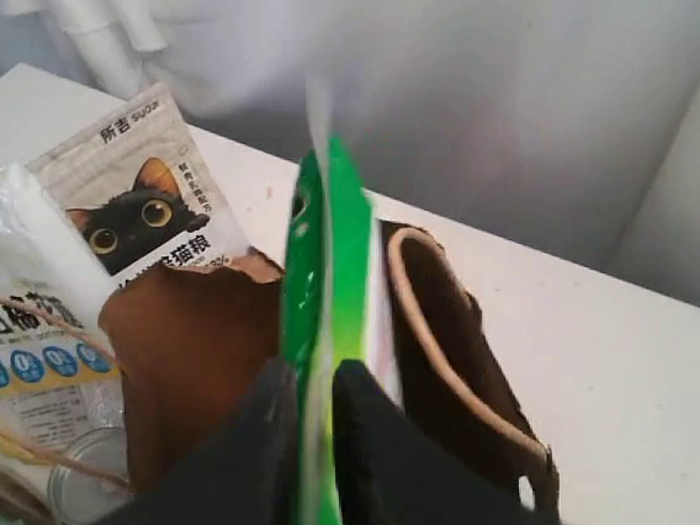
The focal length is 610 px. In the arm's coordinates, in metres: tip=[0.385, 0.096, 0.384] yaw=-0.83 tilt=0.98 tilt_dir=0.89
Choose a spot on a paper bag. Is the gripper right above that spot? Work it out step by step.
Paper bag: pixel (189, 351)
Going straight down, the gripper lands: below the image
Offset right in the image ≈ -0.111 m
Offset up in the image ≈ 0.132 m
Image right, in the arm's axes = (cos(yaw), sin(yaw)) = (cos(-0.83), sin(-0.83)) = (0.675, -0.738)
Image up, in the arm's axes = (-sin(yaw), cos(yaw)) = (0.738, 0.675)
Move = offset right * image right + offset up * image up = -0.111 * (0.675, -0.738) + 0.132 * (0.738, 0.675) = (0.022, 0.171) m
Goal = tip + move = (0.385, 0.096) + (0.022, 0.171) = (0.407, 0.267) m
Distance to move = sqrt(0.022^2 + 0.171^2) = 0.172 m
Lined up (within 0.02 m)? 0.172 >= 0.02, so no
